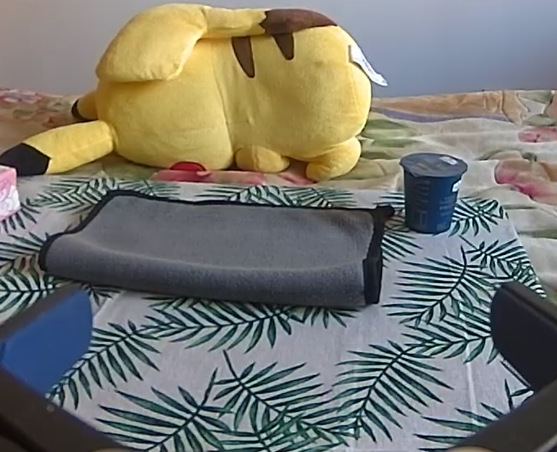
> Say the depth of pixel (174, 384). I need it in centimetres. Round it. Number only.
40
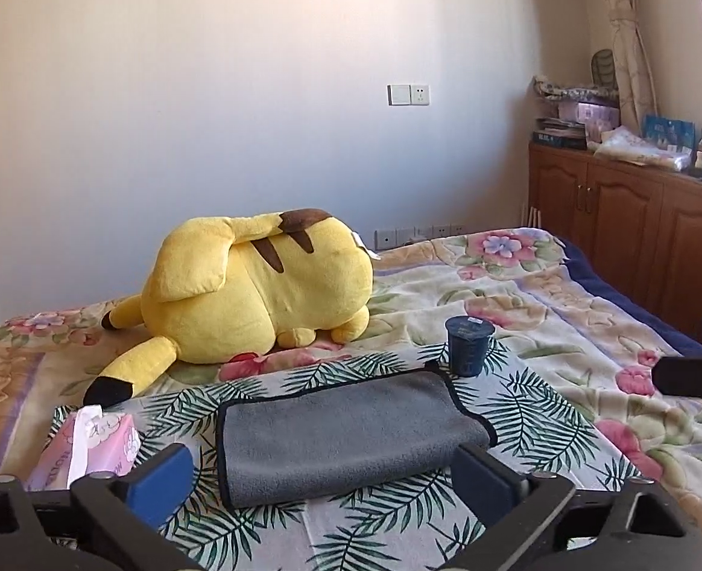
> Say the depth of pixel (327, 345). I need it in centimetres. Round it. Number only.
74
